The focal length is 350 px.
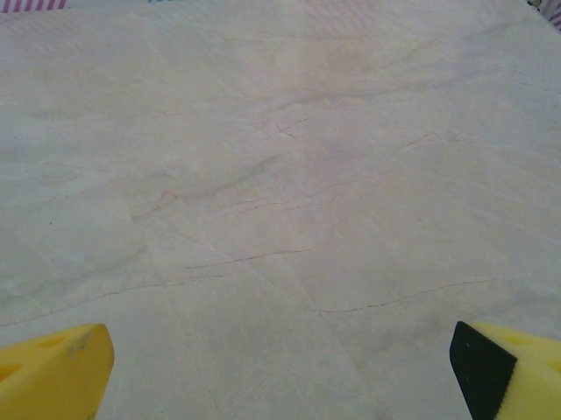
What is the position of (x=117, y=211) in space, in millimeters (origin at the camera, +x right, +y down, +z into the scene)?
(-92, 0, 197)

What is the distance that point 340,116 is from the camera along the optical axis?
9.31 inches

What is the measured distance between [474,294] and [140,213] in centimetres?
17.6

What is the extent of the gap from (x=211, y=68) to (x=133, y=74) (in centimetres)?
6.5

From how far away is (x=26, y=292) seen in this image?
169 millimetres

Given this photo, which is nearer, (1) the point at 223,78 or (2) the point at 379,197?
(2) the point at 379,197

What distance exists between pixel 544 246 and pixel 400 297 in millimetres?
81

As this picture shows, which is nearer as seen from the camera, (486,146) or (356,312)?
(356,312)

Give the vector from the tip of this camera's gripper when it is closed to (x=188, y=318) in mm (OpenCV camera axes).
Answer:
(-42, 14, 65)

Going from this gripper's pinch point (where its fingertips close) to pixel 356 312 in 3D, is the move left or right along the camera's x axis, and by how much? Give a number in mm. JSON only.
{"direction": "right", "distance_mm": 34}

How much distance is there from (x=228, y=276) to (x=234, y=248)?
1.6cm

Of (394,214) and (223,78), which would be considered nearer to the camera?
(394,214)

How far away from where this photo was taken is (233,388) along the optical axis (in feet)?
0.46

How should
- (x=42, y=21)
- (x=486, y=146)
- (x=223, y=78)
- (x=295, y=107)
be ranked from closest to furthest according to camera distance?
(x=486, y=146)
(x=295, y=107)
(x=223, y=78)
(x=42, y=21)

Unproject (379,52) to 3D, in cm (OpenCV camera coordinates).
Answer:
(8.6, -13.2, 28.3)

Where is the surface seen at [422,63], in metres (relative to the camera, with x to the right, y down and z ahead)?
(0.116, -0.117, 0.270)

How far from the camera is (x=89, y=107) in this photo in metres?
0.26

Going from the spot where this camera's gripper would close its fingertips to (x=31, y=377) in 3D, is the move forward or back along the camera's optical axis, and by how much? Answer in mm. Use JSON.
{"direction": "back", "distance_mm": 28}

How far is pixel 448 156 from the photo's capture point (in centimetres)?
20.9

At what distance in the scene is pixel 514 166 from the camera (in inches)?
7.92

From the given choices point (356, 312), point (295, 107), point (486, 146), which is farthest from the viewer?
point (295, 107)

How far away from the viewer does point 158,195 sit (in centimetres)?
20.3

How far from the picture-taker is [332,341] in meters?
0.15

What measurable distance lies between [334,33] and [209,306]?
0.26 metres

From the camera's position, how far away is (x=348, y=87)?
25.5cm

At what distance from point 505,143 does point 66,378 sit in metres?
0.25

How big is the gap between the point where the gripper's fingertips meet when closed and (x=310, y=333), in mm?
62
